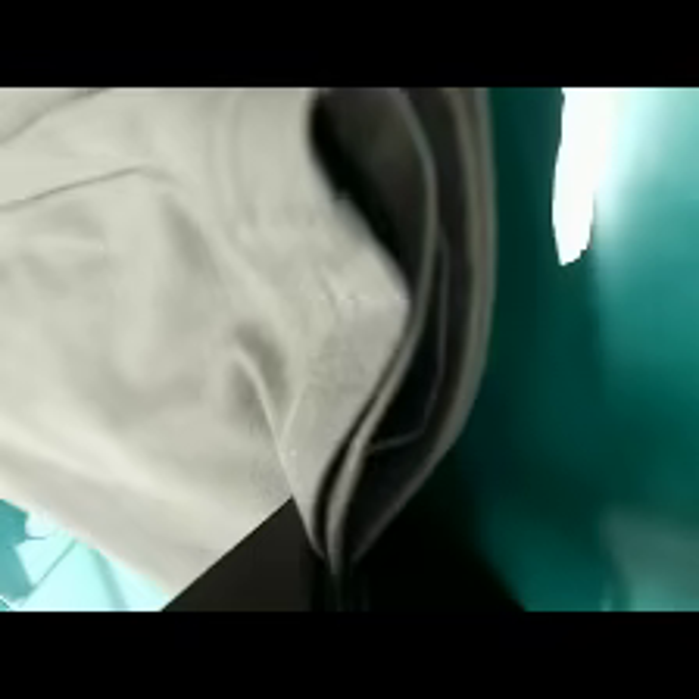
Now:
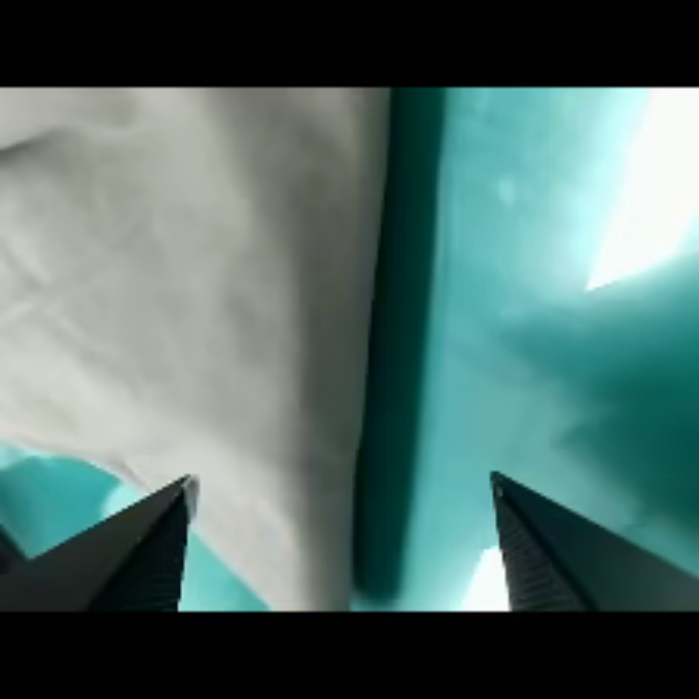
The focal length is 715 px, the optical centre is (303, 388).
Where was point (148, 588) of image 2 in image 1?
on the gripper
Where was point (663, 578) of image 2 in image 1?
on the gripper
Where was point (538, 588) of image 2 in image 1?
on the gripper
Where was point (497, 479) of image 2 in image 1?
on the gripper
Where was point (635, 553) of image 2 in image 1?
on the gripper
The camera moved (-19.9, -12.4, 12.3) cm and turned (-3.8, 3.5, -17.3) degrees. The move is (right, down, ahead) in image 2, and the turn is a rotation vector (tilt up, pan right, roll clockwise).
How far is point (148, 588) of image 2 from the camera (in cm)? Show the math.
Same point in image 1: it moves with the camera, so can't triangulate
Estimated depth ≈ 14.0 cm
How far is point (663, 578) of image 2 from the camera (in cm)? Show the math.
Same point in image 1: it moves with the camera, so can't triangulate
Estimated depth ≈ 11.1 cm
